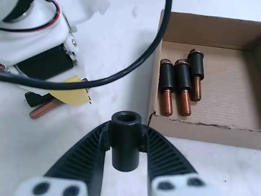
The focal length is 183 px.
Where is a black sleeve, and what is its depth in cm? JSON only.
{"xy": [126, 142], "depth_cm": 11.9}
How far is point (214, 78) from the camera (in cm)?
24.3
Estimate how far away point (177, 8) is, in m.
0.32
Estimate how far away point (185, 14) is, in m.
0.23
